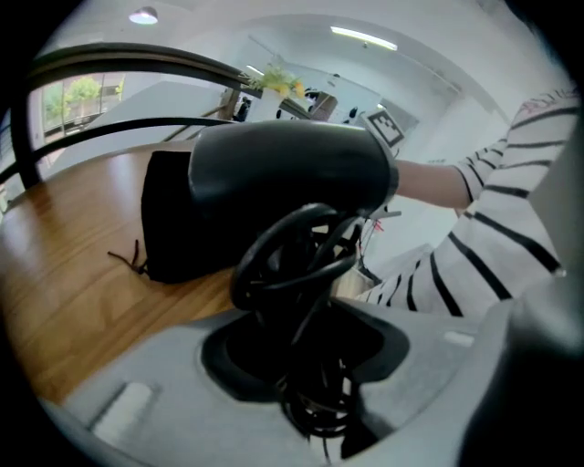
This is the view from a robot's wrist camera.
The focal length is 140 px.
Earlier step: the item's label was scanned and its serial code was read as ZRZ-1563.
Q: Find the depth of the spot at pixel (x=251, y=136). I need it in metres.
A: 0.060
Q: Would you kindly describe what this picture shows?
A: A dark hair dryer with a coiled cord is held in front of the camera above a table, next to a black drawstring pouch, with a person in a striped top on the right.
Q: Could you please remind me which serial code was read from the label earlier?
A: ZRZ-1563
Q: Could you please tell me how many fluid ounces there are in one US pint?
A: There are 16 US fluid ounces in one US pint.
Q: Give the depth of the spot at pixel (x=268, y=136) relative to the camera. I need it in metres.
A: 0.061
Q: For the log: distance between the spot at pixel (x=271, y=150) and the spot at pixel (x=337, y=157)? I need it in metres.
A: 0.035
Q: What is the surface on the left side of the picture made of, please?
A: It looks like a brown wooden tabletop.
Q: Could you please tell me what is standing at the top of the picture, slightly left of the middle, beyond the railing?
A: A plant with yellow flowers
